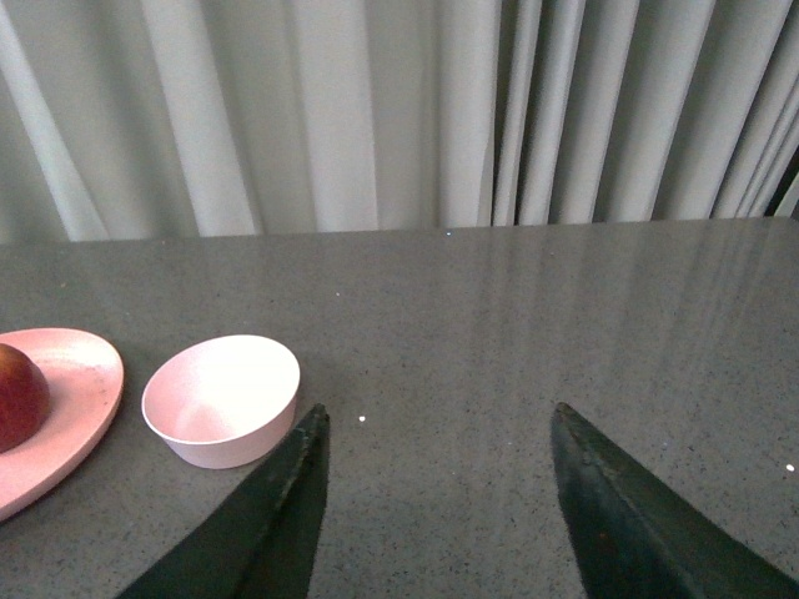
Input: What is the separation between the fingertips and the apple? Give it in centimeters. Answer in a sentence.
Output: It measures 40.8 cm.
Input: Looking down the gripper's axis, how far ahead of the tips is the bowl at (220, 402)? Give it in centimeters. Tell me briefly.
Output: 25.0 cm more.
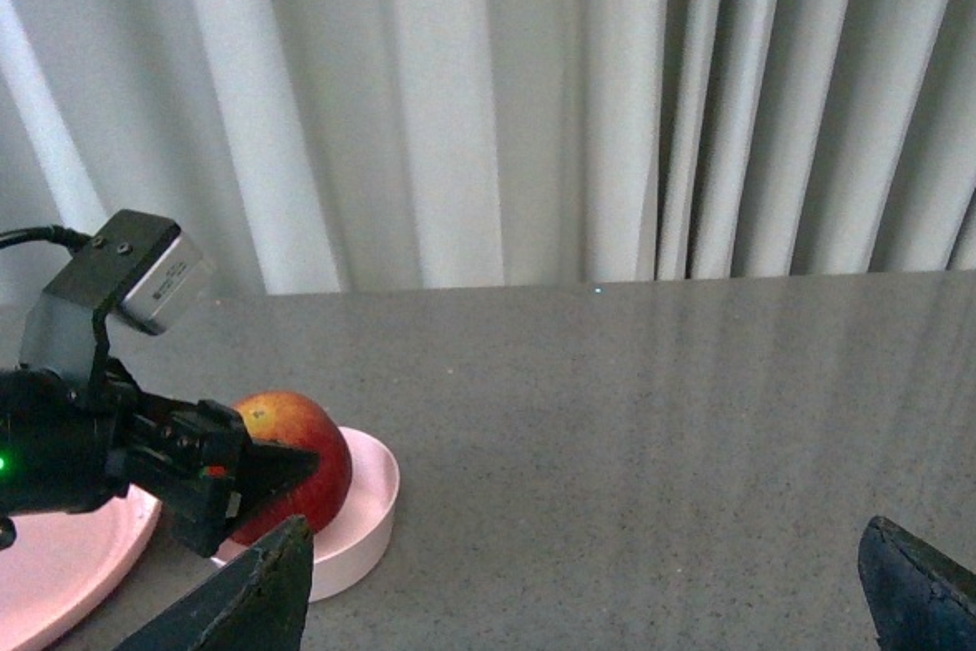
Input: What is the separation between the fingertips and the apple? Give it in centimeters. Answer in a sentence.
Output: It measures 29.7 cm.
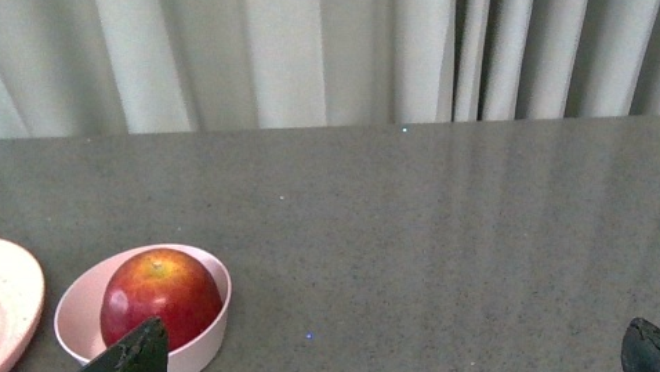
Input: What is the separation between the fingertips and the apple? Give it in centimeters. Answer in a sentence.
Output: It measures 28.9 cm.
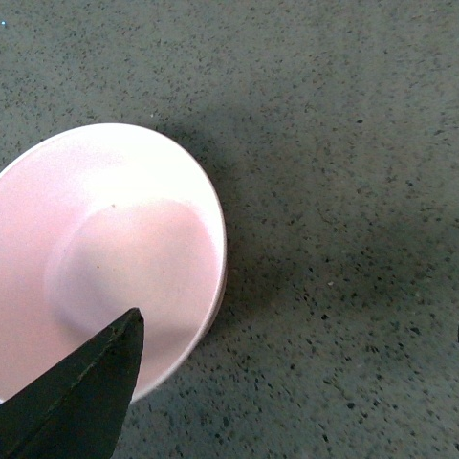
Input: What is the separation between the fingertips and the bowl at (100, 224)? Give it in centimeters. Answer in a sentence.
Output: It measures 13.9 cm.
